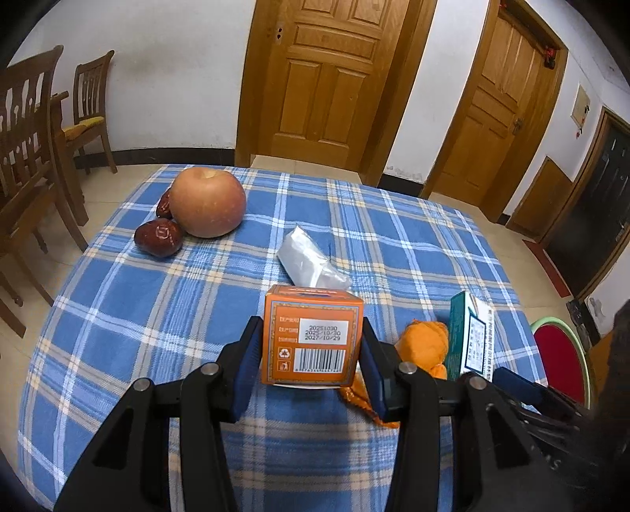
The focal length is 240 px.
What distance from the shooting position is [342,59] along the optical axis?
1120 mm

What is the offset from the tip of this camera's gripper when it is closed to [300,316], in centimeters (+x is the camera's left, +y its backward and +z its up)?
(0.5, 3.1, 1.2)

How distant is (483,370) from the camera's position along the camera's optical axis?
13.6 cm

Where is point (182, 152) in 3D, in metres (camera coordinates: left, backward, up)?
(0.858, -1.329, 0.720)

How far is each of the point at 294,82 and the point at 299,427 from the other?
167.6 cm

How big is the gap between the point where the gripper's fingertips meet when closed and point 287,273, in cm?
7.5

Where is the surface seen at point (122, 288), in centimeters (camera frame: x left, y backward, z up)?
(16.4, -16.1, -2.4)

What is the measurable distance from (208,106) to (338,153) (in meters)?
0.950

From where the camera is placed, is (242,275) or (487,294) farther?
(487,294)

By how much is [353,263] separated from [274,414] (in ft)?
0.506

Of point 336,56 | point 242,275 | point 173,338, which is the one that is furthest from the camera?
point 336,56

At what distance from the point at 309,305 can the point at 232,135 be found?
59.33 inches

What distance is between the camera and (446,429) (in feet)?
0.427

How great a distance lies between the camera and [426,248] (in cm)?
27.2

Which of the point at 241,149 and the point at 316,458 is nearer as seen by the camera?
the point at 316,458

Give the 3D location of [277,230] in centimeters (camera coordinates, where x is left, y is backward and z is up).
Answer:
(3.5, -24.6, 3.1)

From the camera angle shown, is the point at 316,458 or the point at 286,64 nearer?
the point at 316,458

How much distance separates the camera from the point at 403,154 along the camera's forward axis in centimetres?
140.4

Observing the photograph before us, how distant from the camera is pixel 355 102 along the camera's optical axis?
1.340 metres

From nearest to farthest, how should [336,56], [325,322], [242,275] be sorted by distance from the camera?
[325,322] → [242,275] → [336,56]

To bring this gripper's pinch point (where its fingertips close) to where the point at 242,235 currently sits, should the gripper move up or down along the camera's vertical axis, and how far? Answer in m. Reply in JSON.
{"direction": "up", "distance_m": 0.059}

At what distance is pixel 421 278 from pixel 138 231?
11.23 inches

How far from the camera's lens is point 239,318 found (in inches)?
6.71

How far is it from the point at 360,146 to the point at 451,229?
58.25 inches

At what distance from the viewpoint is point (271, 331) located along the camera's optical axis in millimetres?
98

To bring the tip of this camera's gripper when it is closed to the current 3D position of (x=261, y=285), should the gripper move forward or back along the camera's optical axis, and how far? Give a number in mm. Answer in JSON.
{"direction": "forward", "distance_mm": 65}

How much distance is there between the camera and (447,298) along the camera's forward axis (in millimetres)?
224
